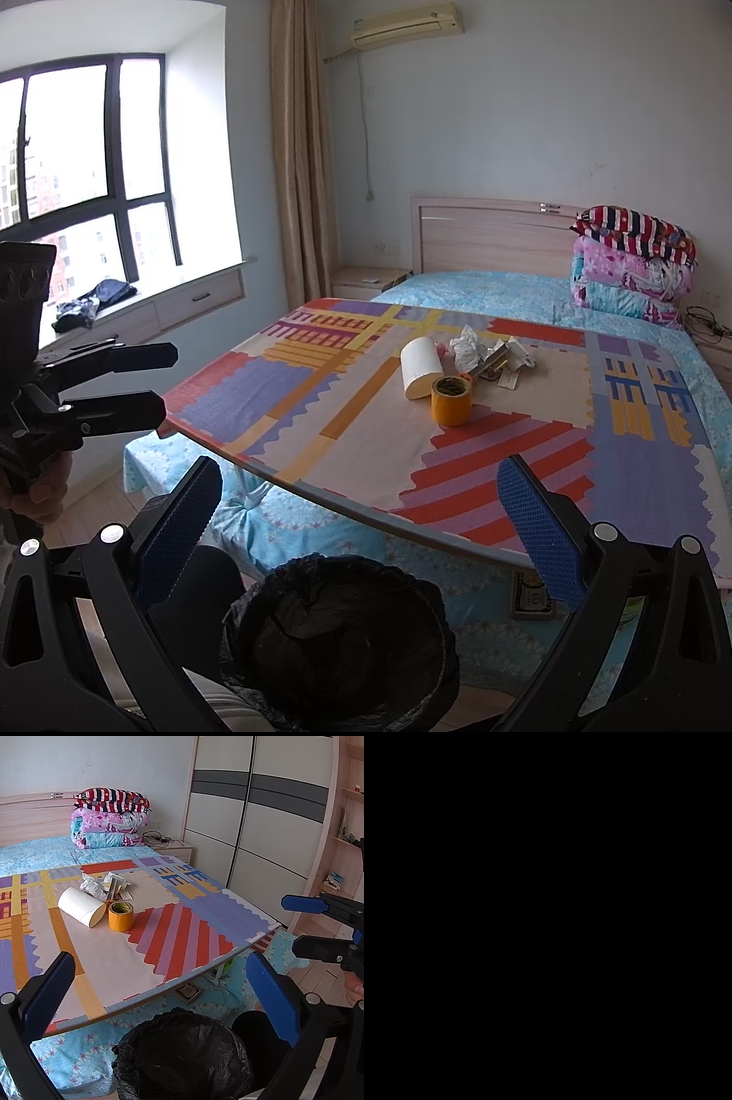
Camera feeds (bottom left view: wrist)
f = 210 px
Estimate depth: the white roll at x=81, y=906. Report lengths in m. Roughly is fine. 0.39
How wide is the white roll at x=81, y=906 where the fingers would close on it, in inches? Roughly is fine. 2
